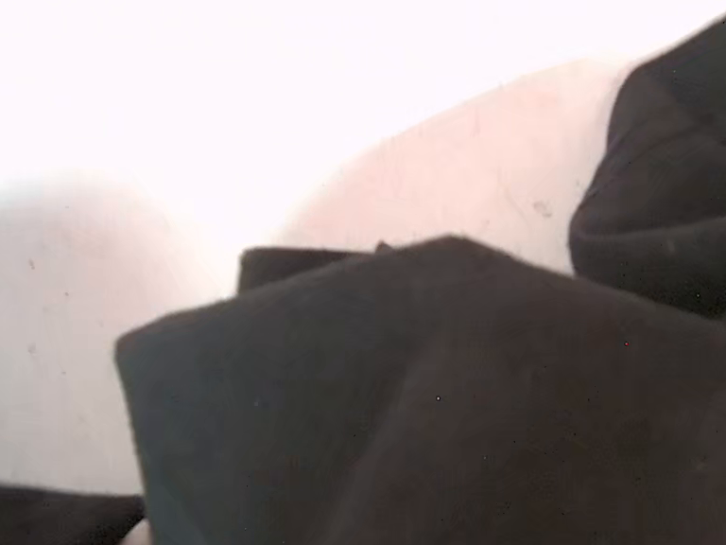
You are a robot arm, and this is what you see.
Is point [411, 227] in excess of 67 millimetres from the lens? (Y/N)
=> Y.
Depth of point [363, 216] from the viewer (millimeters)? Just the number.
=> 152
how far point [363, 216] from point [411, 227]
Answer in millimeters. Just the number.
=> 13
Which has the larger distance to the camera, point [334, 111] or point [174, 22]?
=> point [174, 22]
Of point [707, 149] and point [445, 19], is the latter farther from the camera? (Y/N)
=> Y.
